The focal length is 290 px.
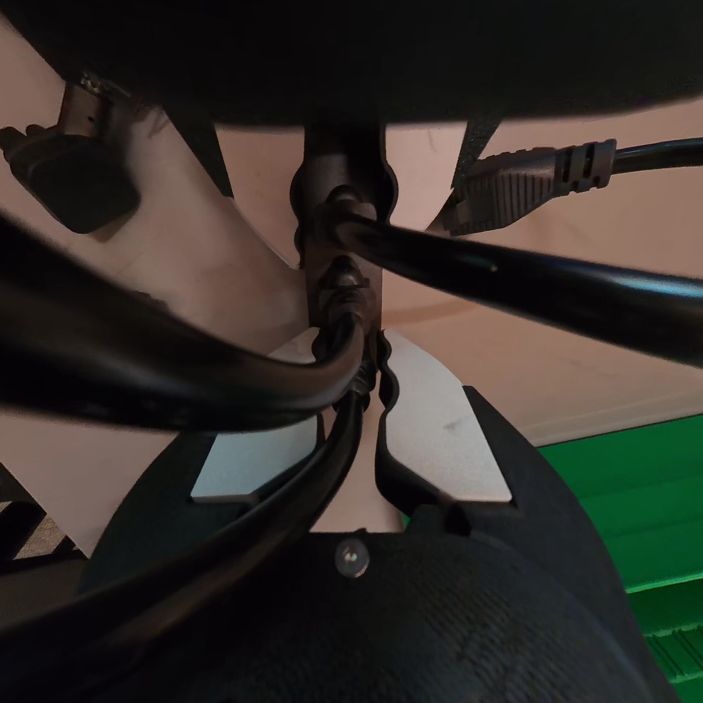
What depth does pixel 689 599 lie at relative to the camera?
0.272m

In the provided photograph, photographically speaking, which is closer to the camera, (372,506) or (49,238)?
(49,238)

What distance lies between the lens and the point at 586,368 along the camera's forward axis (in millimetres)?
208

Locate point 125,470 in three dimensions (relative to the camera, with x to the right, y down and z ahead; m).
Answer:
(-0.161, 0.085, 0.210)

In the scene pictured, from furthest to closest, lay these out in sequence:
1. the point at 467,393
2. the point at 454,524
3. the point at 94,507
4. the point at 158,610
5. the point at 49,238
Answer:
1. the point at 94,507
2. the point at 49,238
3. the point at 467,393
4. the point at 454,524
5. the point at 158,610

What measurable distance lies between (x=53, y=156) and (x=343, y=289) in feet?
0.392

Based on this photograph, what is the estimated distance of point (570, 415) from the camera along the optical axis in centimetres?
22.3

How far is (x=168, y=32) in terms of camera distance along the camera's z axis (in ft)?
0.070

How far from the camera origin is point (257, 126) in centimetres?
7.1

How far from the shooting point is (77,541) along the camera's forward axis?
0.232 m

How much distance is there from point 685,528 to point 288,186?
25.2 centimetres

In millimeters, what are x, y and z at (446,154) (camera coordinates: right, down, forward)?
(32, -67, 100)

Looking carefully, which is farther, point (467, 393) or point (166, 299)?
point (166, 299)

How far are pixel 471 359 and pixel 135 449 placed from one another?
23.8 cm

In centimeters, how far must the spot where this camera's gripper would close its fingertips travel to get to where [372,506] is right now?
16.9

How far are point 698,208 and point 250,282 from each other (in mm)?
261

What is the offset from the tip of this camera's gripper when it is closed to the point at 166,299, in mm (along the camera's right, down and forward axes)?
(-105, -21, 23)

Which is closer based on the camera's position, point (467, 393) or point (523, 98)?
point (523, 98)

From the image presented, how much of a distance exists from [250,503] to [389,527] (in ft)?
0.768

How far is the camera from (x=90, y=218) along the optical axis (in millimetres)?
131

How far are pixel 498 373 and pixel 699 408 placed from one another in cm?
17.4

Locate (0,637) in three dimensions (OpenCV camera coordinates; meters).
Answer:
(-0.041, 0.034, 0.035)

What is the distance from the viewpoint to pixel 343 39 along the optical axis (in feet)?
0.068

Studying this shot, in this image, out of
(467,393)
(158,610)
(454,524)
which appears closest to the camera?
(158,610)

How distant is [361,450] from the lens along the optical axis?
0.221 meters

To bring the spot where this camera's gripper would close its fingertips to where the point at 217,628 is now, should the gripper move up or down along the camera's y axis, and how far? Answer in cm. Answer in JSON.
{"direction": "down", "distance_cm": 4.8}

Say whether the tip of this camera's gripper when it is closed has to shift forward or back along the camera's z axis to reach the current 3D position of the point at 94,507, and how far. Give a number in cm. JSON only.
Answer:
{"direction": "forward", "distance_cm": 7.6}
